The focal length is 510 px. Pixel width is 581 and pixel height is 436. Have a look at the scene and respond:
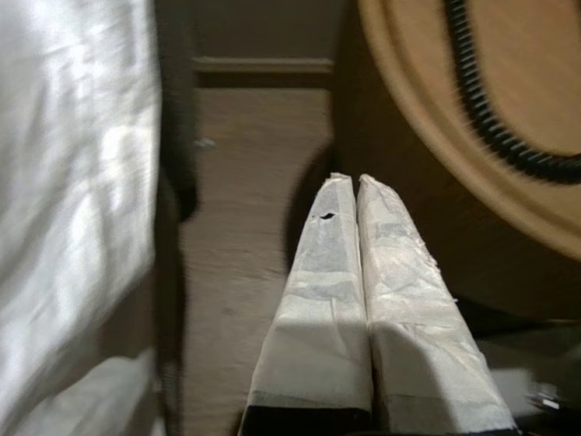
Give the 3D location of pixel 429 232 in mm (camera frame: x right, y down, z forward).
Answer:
(99, 10, 354)

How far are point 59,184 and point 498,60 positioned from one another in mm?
272

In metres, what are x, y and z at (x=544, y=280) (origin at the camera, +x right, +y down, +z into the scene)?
(0.164, 0.040, 0.320)

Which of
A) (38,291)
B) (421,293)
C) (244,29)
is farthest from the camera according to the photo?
(244,29)

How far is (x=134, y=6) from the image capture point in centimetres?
27.2

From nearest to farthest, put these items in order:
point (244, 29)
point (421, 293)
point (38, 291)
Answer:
point (421, 293)
point (38, 291)
point (244, 29)

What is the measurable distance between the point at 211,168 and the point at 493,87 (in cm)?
63.8

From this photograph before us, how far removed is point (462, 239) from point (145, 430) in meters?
0.245

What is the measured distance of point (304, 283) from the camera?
0.311 feet

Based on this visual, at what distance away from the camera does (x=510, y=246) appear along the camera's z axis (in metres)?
0.301

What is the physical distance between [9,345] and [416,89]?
247 millimetres

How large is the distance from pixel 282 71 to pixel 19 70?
70.4 cm

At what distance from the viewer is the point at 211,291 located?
859 mm

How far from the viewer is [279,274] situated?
0.872 m

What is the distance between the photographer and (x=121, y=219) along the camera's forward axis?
0.292 metres

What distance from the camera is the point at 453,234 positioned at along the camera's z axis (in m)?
0.334

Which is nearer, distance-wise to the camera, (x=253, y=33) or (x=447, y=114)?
(x=447, y=114)

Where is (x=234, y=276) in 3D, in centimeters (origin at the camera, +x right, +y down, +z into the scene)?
(-9.1, 9.9, 86.8)

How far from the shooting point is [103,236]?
0.276 meters

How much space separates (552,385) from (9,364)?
581mm

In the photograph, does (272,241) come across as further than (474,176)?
Yes

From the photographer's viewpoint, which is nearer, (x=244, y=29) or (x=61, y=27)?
(x=61, y=27)

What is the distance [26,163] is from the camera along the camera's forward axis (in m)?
0.242
